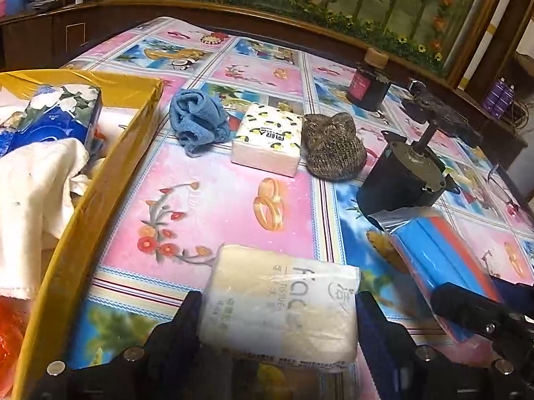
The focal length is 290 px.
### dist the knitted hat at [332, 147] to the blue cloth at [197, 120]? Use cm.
approx 10.8 centimeters

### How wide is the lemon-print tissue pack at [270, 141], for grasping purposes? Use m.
Something like 0.053 meters.

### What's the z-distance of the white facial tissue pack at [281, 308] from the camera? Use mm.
It's 110 millimeters away.

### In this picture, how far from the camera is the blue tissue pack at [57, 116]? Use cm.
Around 13.1 centimeters.

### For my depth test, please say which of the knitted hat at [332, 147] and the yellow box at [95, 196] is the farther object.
The knitted hat is the more distant one.

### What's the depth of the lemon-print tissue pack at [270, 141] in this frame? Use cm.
Looks like 21.8 centimeters.

